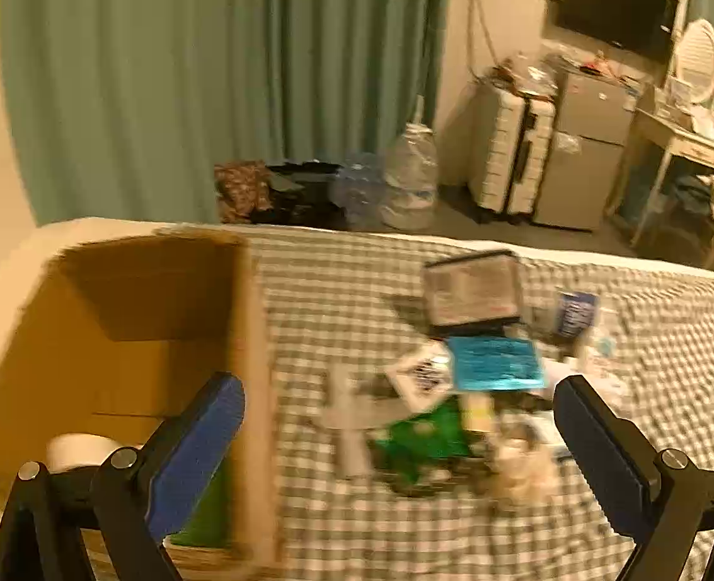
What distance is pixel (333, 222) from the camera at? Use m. 1.609 m
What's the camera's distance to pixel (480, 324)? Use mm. 404 mm
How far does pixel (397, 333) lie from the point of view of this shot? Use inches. 17.2 in
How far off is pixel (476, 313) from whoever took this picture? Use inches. 15.9 in
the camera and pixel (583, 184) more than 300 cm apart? No
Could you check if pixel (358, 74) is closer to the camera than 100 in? Yes
